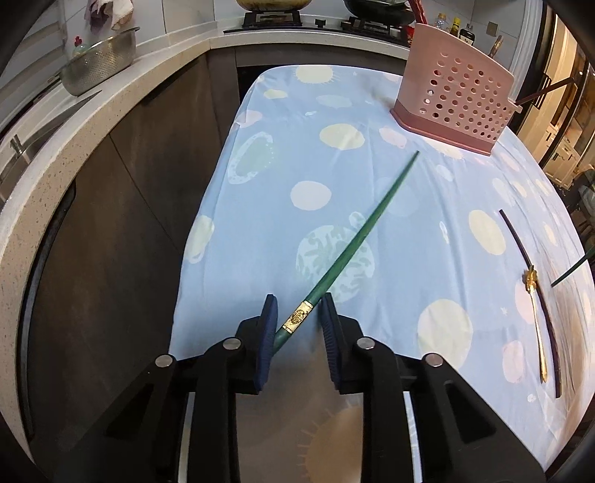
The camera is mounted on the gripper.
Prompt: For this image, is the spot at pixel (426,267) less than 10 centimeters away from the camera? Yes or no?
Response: No.

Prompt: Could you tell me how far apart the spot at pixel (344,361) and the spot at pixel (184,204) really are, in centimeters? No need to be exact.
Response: 56

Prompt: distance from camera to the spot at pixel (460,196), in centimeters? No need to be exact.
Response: 18

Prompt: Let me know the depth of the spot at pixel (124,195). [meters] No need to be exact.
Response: 0.28

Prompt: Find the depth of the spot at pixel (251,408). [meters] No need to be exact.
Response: 0.09

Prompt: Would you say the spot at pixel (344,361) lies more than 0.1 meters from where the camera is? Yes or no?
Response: No.

